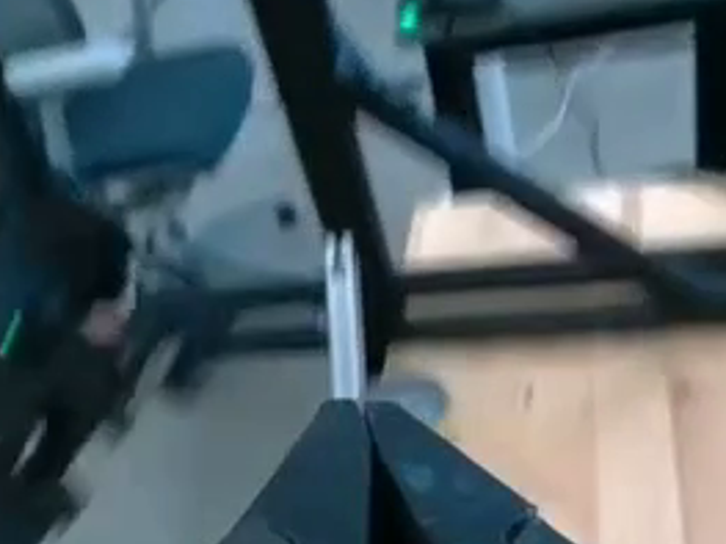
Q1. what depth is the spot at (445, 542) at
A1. Close to 7.1 cm.

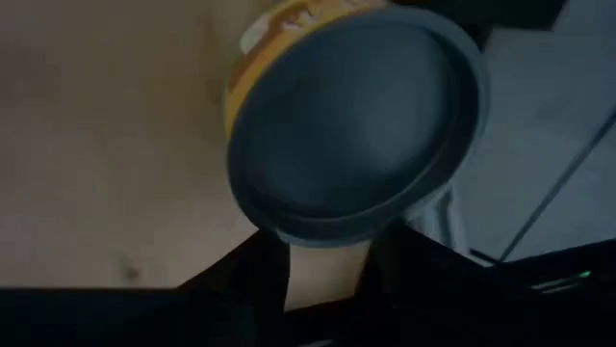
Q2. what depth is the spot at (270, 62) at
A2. Close to 7.7 cm.

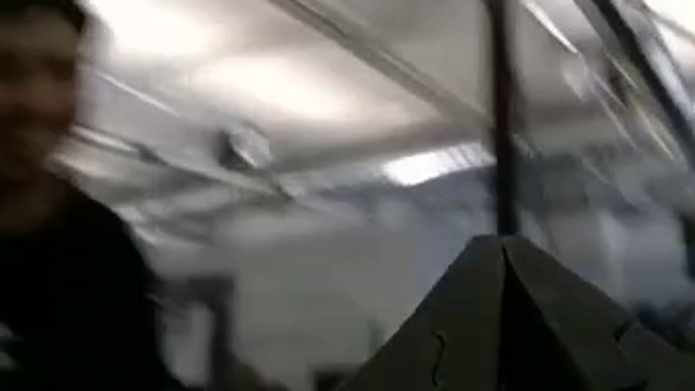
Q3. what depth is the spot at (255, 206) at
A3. Close to 446.9 cm.

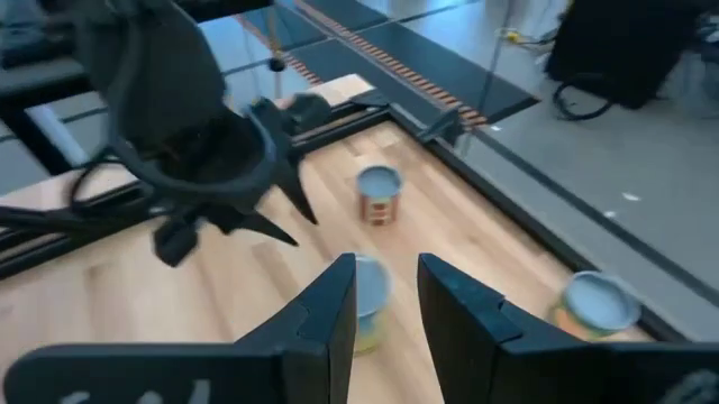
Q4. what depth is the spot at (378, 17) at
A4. Close to 303.1 cm.

